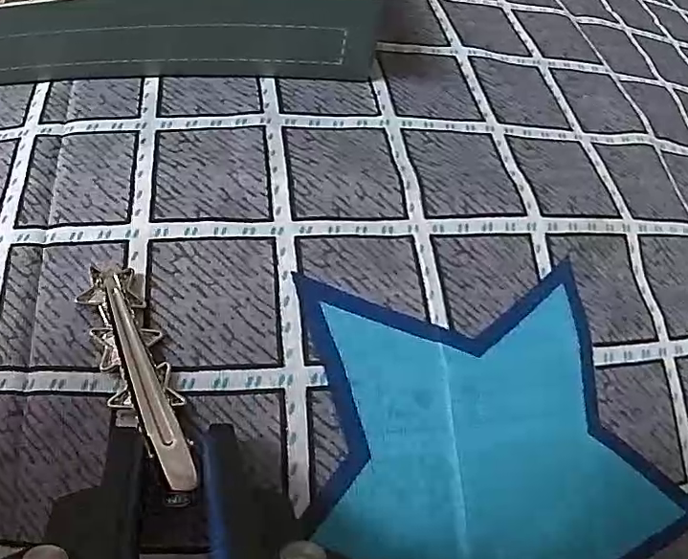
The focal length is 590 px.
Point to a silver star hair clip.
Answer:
(135, 363)

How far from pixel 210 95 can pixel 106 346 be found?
94 mm

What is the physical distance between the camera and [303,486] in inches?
4.95

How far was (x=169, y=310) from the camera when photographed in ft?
0.465

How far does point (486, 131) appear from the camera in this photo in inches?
7.81

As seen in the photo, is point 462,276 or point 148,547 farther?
point 462,276

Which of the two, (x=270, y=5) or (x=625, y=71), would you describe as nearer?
(x=270, y=5)

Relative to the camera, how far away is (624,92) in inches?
9.20

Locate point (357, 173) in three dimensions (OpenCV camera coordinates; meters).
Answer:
(0.005, -0.031, 0.175)

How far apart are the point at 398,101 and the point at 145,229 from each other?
9.9 cm

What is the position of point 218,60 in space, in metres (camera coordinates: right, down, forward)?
(-0.039, -0.073, 0.184)

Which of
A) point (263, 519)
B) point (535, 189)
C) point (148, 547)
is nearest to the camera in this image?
point (263, 519)

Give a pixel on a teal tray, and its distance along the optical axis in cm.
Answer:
(30,47), 16.4 cm

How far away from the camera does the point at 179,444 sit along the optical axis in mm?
119

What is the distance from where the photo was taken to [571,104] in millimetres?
219

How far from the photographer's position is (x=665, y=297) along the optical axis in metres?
0.177

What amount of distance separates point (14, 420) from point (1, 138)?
0.097 metres

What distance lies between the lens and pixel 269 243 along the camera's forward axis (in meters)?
0.157

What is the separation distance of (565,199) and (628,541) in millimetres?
107
